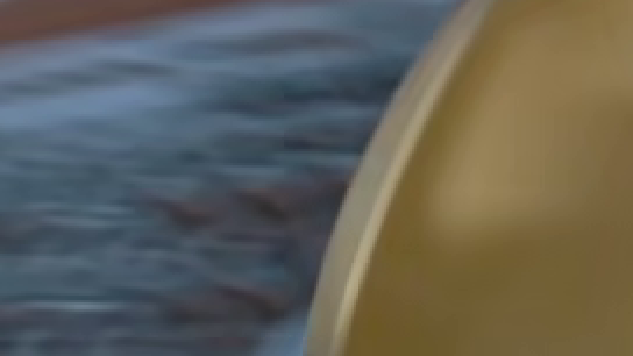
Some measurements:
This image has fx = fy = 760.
By my estimate, the surface at (317, 96) is 40.7 cm from the camera.
From the surface at (317, 96) to the surface at (96, 282) it is 16.1 cm.
A string stretched from the surface at (245, 329) to the surface at (289, 275) would measure 3.5 cm.
The distance between the lens and the surface at (289, 275) is 38.2 cm.
The distance from the camera to the surface at (96, 282) minus the distance to the surface at (326, 10) comes out to 7.9 cm.
From the viewpoint of this photo, the surface at (63, 84) is 42.1 cm away.
